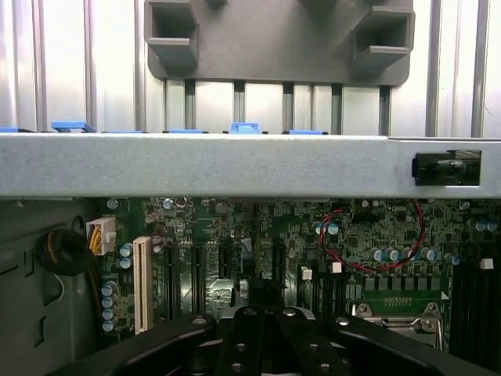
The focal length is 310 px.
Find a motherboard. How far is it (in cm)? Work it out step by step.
Position in the image: (199, 244)
Edge pixels: (103, 272), (453, 275)
Span in pixels = sqrt((453 - 103)**2 + (275 - 272)**2) = 350 px
Physical span ~ 27.3 cm
Depth = focal length * physical span / span in pixels = 310 * 27.3 / 350 = 24.2 cm
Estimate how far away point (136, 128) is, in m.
0.249
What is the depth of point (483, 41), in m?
0.252
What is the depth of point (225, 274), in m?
0.231
